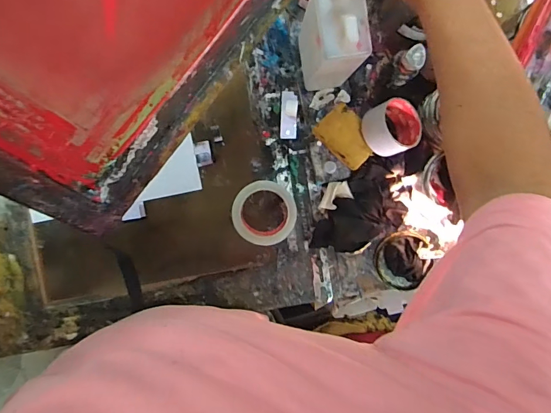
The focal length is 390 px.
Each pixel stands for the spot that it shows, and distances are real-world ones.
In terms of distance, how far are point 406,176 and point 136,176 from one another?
1.487ft

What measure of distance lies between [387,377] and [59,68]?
1.203 ft

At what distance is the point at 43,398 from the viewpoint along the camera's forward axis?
0.313 meters

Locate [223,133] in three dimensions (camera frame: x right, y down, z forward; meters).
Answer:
(-0.092, -0.128, 0.681)

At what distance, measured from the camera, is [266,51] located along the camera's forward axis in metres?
0.670

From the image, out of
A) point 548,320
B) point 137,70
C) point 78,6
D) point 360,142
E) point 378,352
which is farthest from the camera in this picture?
point 360,142

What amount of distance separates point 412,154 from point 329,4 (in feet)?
0.982

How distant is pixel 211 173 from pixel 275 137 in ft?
0.420

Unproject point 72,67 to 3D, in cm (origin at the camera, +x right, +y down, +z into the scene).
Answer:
(-18.8, -12.9, 35.3)

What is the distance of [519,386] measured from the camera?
0.743ft

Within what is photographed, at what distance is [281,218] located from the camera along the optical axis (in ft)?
2.270

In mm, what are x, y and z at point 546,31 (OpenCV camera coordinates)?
(341, -222, 500)

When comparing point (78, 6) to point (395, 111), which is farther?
point (395, 111)

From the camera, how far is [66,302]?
685 millimetres

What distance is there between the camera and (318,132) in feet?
2.105

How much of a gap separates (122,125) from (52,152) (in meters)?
0.078

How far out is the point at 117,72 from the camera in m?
0.387

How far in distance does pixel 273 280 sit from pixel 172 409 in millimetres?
425

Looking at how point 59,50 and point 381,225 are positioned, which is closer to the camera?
point 59,50

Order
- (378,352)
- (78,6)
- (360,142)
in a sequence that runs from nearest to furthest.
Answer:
(378,352), (78,6), (360,142)

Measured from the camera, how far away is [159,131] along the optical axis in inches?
17.15

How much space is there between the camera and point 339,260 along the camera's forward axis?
0.702 m
